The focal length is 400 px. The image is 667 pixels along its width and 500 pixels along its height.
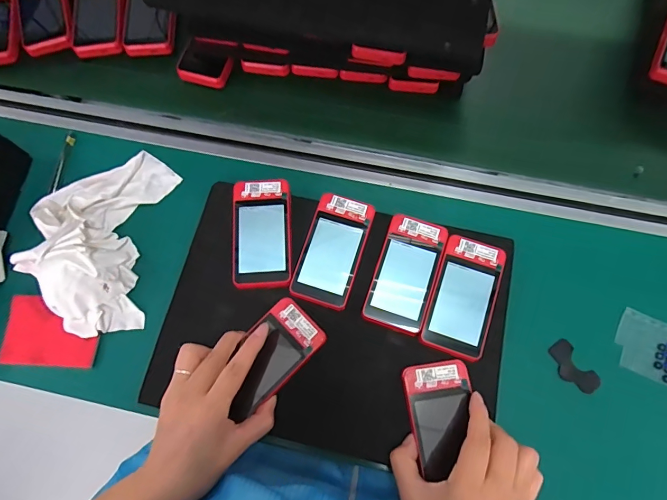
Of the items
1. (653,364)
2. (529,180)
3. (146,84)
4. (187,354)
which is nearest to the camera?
(187,354)

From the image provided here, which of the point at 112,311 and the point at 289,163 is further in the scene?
the point at 289,163

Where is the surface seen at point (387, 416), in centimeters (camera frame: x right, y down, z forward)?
(5.5, 17.2, 41.2)

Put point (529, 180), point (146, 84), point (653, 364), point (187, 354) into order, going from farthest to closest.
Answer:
1. point (146, 84)
2. point (529, 180)
3. point (653, 364)
4. point (187, 354)

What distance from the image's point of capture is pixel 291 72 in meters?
0.510

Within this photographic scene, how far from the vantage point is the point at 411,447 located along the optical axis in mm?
360

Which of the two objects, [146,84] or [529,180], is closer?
[529,180]

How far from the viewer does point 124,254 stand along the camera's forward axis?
1.462 feet

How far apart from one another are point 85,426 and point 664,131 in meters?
1.810

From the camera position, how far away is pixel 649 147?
501 millimetres

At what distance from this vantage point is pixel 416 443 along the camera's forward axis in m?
0.365

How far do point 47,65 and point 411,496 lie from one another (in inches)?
26.17

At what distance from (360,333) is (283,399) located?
106 mm

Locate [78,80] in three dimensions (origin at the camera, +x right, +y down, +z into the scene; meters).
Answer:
(-0.344, -0.229, 0.538)

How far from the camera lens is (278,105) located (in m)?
0.531

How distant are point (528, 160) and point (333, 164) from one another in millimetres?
270

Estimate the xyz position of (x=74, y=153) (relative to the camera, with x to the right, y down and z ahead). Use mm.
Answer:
(-318, -119, 489)

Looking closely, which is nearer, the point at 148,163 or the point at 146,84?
the point at 148,163

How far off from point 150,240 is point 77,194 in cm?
9.8

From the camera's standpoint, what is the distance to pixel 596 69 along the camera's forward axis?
0.523 m

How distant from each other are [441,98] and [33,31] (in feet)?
1.823

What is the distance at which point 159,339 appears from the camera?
0.416 meters

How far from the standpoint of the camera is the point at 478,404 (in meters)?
0.359
